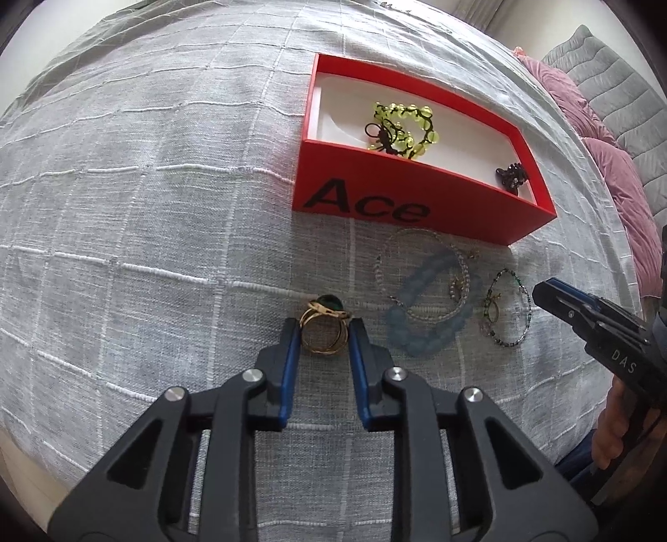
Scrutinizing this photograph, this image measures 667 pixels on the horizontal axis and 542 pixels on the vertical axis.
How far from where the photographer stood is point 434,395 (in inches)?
2.73

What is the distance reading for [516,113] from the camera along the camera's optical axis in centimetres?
26.2

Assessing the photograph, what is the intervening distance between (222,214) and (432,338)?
14.2 cm

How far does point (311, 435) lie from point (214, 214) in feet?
0.432

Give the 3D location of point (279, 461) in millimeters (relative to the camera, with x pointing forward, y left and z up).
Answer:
(100, 22, -101)

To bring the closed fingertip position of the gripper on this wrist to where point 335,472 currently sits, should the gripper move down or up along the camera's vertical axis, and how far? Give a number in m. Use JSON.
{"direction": "down", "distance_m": 0.077}

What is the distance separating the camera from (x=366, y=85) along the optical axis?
0.142 meters

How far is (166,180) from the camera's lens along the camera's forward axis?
0.138 metres

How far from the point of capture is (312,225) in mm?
146

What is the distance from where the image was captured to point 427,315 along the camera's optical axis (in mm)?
142

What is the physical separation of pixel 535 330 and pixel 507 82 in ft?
2.106

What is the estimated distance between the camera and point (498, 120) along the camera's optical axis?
15.2cm

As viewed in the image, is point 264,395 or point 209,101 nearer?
point 264,395

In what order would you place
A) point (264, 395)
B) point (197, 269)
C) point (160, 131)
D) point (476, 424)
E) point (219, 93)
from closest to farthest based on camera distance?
point (476, 424) < point (264, 395) < point (197, 269) < point (160, 131) < point (219, 93)

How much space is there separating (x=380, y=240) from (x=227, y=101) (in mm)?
163

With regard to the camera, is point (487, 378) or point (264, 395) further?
point (487, 378)

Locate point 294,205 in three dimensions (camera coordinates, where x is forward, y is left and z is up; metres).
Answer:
(0.143, 0.016, 0.032)

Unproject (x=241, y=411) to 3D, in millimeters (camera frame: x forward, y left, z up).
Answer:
(60, 23, -41)

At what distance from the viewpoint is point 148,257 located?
0.121 m

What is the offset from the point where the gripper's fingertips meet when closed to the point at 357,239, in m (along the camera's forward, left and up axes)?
(0.019, -0.020, 0.048)

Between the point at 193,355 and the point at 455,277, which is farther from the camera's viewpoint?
the point at 455,277

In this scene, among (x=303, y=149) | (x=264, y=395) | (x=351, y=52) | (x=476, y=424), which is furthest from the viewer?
(x=351, y=52)

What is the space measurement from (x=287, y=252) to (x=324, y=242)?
0.073ft

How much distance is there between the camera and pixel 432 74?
0.241m

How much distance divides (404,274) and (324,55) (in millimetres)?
150

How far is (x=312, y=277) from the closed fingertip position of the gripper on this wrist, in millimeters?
28

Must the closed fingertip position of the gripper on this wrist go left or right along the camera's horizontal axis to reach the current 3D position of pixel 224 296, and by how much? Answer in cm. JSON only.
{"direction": "left", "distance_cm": 5.0}
